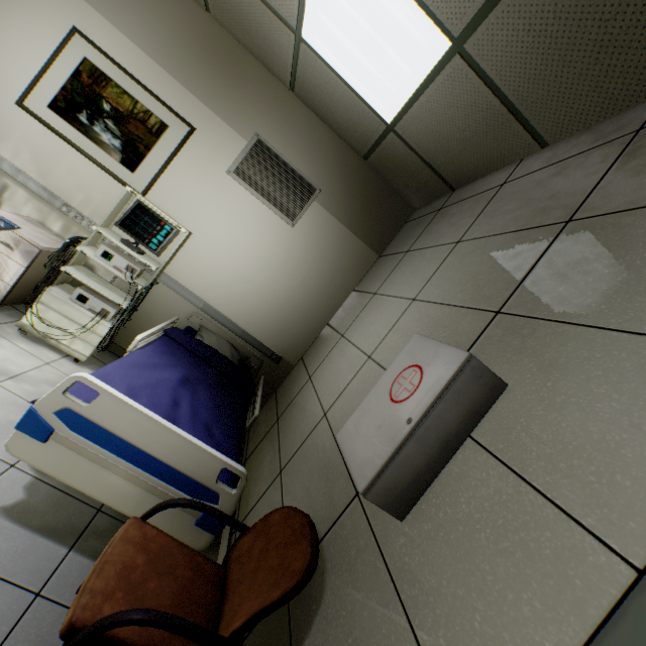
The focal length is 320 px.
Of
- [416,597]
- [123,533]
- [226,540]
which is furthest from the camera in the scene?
[226,540]

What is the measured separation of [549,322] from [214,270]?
3.10 metres

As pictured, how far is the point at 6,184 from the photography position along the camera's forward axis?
305 centimetres

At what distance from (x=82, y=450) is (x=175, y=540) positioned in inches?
22.9

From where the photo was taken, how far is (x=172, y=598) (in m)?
1.21

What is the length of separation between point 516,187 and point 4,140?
4.36 meters

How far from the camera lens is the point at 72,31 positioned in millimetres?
2949

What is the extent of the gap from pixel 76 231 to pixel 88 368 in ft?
4.59

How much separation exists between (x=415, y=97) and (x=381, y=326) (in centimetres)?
167

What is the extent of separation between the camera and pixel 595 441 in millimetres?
777

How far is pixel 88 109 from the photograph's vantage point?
3.07 m

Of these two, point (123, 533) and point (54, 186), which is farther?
point (54, 186)

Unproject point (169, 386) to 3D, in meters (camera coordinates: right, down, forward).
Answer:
(-1.05, 0.43, 2.20)

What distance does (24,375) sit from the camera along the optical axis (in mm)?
2318

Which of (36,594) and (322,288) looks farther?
(322,288)

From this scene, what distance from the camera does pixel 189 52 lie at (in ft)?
10.3

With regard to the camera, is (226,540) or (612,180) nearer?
(612,180)

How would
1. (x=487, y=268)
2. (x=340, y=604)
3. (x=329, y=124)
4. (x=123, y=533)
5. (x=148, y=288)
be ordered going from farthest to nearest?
1. (x=329, y=124)
2. (x=148, y=288)
3. (x=487, y=268)
4. (x=123, y=533)
5. (x=340, y=604)

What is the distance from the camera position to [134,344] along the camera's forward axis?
7.70 feet

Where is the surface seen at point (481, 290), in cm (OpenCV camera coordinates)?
(78, -16, 158)

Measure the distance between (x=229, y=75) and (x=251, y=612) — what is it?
13.5 ft

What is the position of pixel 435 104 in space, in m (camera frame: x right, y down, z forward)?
(0.78, -1.52, 2.25)

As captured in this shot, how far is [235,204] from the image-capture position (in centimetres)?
341
